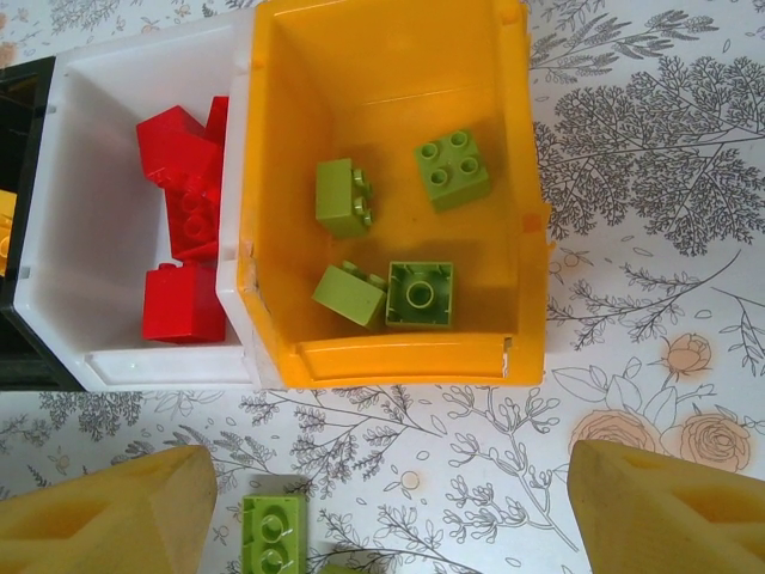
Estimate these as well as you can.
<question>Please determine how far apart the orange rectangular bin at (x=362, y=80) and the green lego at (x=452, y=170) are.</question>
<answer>Roughly 0.075 metres in a straight line.</answer>
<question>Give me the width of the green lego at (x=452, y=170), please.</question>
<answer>My estimate is 0.032 metres.</answer>
